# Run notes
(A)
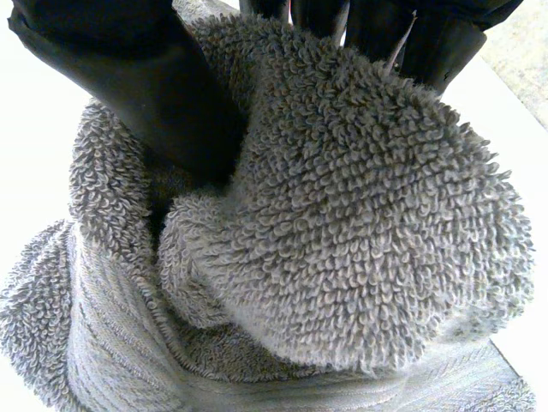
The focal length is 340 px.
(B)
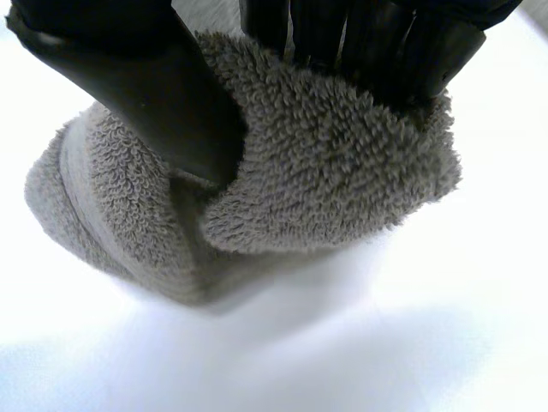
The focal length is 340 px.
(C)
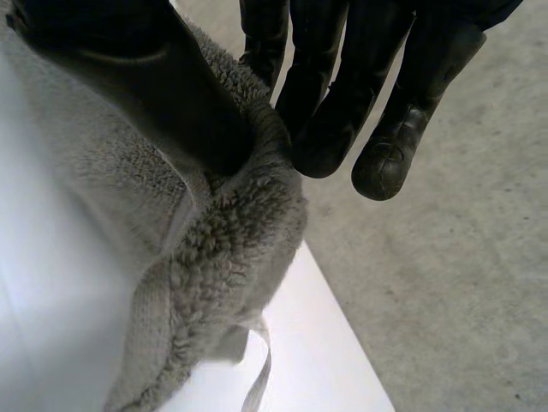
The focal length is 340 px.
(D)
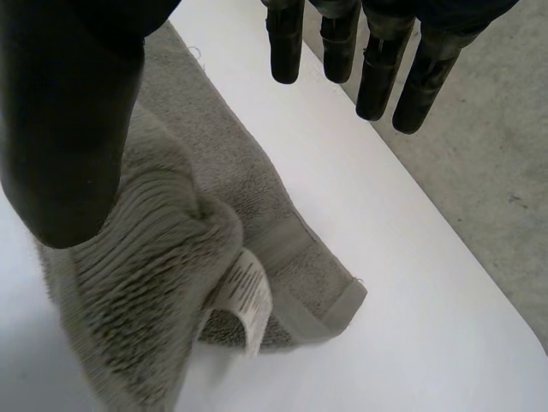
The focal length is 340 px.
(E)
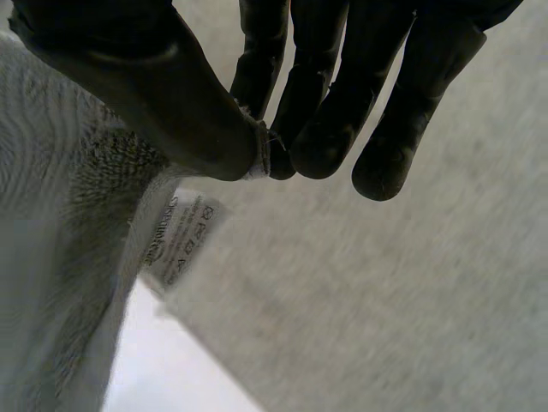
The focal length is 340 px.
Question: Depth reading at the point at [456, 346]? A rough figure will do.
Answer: Roughly 61 cm from the viewpoint.

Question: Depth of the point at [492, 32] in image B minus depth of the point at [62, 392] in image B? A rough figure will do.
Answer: 25 cm more distance.

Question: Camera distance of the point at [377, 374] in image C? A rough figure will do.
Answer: Maybe 67 cm.

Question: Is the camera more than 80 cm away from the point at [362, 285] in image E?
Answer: No

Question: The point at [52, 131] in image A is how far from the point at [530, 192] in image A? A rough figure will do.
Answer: That's roughly 61 cm.

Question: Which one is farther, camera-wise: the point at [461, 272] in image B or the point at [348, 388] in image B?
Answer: I'd go with the point at [461, 272] in image B.

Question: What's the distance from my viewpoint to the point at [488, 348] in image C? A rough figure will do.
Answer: I'd estimate 57 cm.

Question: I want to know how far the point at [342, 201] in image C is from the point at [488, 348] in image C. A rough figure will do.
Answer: My estimate is 36 cm.

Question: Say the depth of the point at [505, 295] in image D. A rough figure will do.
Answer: I'd say 58 cm.

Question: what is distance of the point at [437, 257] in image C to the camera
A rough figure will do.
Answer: 61 cm, roughly.

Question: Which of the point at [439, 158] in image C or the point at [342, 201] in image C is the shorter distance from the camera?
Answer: The point at [439, 158] in image C is closer.

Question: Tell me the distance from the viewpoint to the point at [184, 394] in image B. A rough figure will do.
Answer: Close to 28 cm.

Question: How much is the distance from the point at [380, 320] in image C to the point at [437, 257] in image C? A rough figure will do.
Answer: ~17 cm

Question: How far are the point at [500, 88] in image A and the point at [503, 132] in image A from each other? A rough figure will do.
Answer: Straight line: 18 cm.

